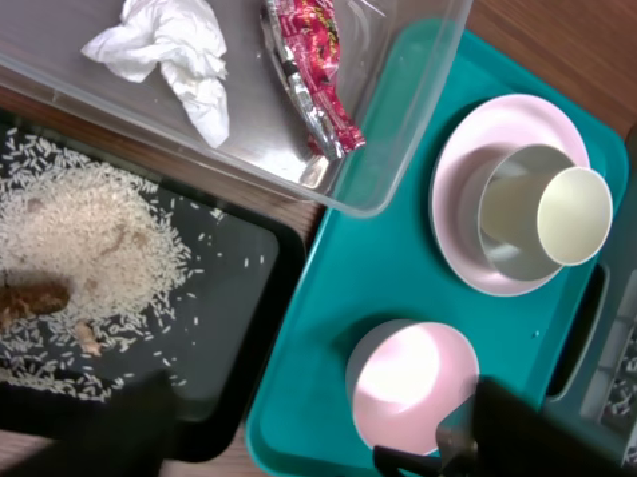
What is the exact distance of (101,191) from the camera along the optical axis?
30.2 cm

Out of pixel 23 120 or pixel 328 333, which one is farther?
pixel 328 333

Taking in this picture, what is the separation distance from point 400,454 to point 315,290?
5.56 inches

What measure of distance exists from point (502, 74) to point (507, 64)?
10mm

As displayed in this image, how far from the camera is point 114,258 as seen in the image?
1.020 feet

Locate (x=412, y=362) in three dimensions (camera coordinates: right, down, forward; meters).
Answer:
(0.088, 0.115, 0.401)

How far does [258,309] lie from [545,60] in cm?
36.1

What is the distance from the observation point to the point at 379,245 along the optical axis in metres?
0.38

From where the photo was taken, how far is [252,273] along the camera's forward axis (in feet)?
1.14

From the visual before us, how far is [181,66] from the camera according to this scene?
10.75 inches

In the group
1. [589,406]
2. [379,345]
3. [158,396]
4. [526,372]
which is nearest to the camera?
[158,396]

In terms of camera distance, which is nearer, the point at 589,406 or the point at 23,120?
the point at 23,120

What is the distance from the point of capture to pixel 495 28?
39.5cm

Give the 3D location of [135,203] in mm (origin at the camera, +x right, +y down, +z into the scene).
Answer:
(-130, -25, 311)

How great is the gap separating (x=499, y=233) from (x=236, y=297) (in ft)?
0.74

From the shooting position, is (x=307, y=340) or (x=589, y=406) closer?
(x=307, y=340)

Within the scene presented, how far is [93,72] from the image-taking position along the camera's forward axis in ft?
0.96

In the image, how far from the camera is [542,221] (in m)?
0.32

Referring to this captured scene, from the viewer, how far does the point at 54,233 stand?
296 mm

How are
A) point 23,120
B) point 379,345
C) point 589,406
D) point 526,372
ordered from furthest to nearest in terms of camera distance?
point 526,372
point 589,406
point 379,345
point 23,120

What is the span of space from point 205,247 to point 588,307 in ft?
1.28

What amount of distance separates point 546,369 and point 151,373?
0.39 metres

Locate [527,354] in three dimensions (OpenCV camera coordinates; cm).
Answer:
(22.3, 12.4, 45.6)
